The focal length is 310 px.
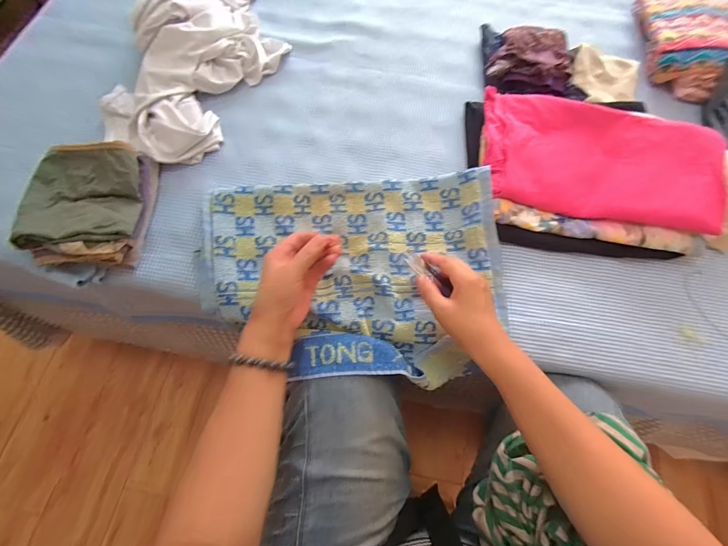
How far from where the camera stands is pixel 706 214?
41.4 centimetres

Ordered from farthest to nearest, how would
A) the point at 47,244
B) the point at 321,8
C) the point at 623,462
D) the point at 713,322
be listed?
1. the point at 321,8
2. the point at 713,322
3. the point at 47,244
4. the point at 623,462

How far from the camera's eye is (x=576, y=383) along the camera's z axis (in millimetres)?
419

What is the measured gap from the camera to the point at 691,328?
0.435 m

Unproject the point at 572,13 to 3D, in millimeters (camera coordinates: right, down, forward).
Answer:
(440, -548, 662)

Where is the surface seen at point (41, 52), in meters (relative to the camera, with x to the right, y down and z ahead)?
(-0.534, -0.364, 0.517)

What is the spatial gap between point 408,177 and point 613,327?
14.34 inches

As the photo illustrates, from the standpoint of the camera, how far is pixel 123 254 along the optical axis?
1.302ft

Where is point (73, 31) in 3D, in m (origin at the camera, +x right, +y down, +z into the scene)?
(-0.510, -0.424, 0.549)

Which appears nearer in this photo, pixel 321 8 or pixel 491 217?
pixel 491 217

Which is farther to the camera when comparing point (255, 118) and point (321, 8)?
point (321, 8)

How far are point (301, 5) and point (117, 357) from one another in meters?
0.925

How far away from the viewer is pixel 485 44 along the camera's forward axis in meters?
0.576

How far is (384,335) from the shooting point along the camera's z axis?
420 mm

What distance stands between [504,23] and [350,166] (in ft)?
1.699

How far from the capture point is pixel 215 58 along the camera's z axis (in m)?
0.504

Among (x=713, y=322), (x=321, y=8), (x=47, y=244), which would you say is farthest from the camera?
(x=321, y=8)

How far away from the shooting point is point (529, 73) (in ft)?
1.687

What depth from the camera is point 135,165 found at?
0.417 metres

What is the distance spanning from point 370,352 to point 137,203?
364mm

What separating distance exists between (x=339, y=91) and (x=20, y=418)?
3.793 ft

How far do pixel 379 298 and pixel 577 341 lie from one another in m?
0.283

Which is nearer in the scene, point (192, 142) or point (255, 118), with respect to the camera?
point (192, 142)
